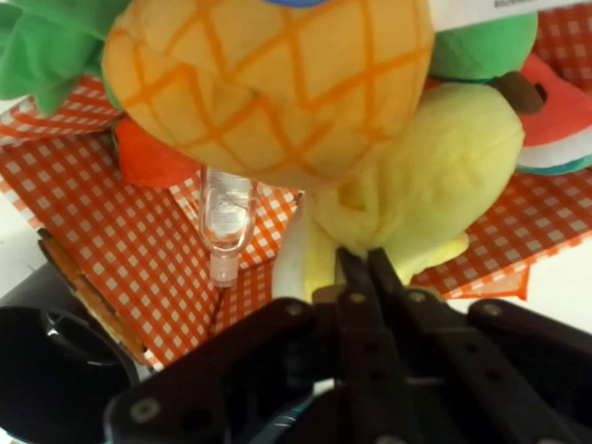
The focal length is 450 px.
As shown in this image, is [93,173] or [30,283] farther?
[30,283]

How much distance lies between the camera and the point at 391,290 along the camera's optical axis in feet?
0.449

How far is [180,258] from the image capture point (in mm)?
287

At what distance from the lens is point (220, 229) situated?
0.899 feet

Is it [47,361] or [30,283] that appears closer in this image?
[30,283]

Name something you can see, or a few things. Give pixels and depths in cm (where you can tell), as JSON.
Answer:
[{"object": "pineapple toy", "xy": [271, 92]}, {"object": "watermelon toy", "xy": [560, 123], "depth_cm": 20.6}]

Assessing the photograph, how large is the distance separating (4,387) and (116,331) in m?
0.143

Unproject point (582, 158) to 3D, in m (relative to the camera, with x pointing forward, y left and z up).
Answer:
(0.210, -0.128, 0.028)

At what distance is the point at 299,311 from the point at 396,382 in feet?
0.123

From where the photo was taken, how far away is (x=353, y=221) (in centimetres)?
15.9

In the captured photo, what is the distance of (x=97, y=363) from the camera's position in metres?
0.348

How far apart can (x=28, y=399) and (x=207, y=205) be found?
0.188 metres

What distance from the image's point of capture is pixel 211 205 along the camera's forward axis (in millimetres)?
267

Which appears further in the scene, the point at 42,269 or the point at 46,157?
the point at 42,269

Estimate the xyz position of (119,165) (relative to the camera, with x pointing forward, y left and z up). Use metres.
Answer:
(0.257, 0.102, 0.033)

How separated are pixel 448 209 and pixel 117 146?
0.610 ft

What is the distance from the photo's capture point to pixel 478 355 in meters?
0.096

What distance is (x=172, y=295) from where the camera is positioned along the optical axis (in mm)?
267
